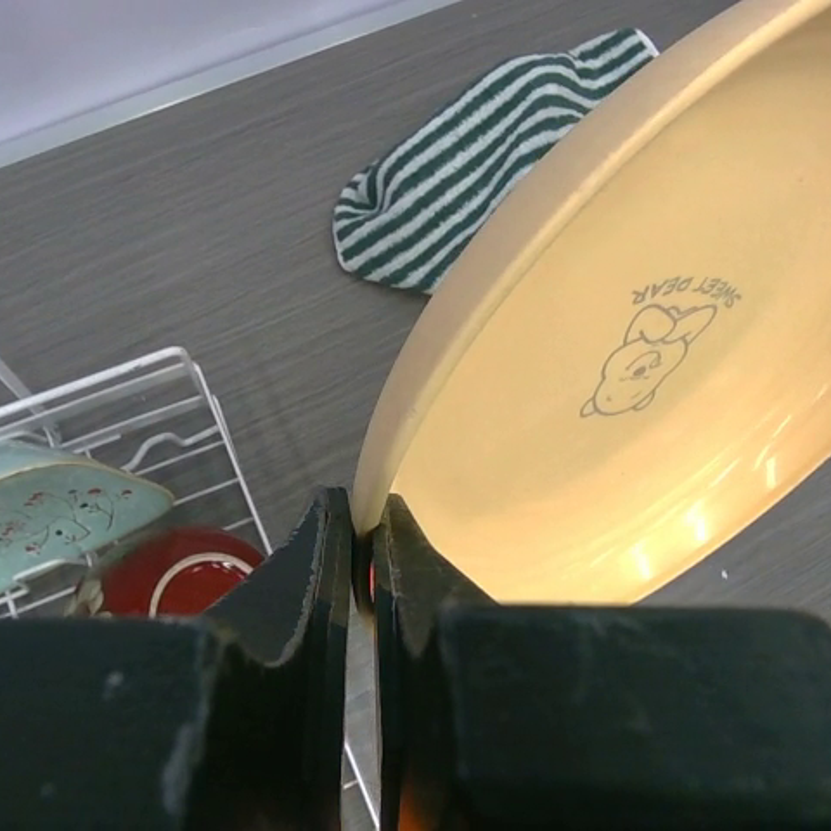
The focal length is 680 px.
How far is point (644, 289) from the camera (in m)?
0.154
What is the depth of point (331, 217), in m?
0.521
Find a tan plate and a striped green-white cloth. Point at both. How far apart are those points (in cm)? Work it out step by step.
Tan plate: at (686, 310), depth ~ 16.9 cm
Striped green-white cloth: at (412, 208), depth ~ 46.9 cm
Gap in the image plane ~ 12.9 cm
Depth gap = 46.9 - 16.9 = 30.0 cm
Distance = sqrt(gap in the image plane**2 + depth gap**2) = sqrt(12.9**2 + 30.0**2) = 32.7 cm
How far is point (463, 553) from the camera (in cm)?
18.7
